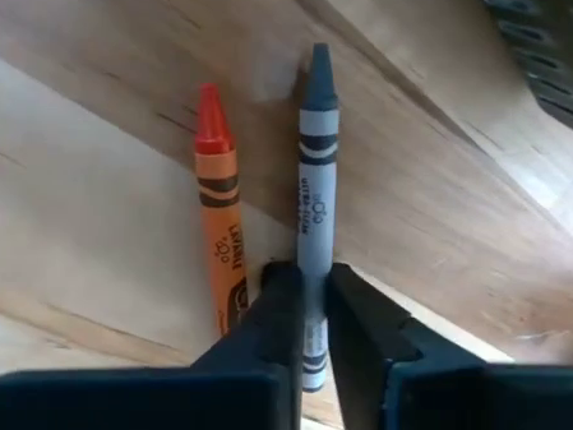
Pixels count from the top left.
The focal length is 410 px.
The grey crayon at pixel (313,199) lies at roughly 88 mm from the camera.
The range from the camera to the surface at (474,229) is 114 mm.
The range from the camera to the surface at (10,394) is 34 mm.
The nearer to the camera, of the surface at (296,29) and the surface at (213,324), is the surface at (296,29).
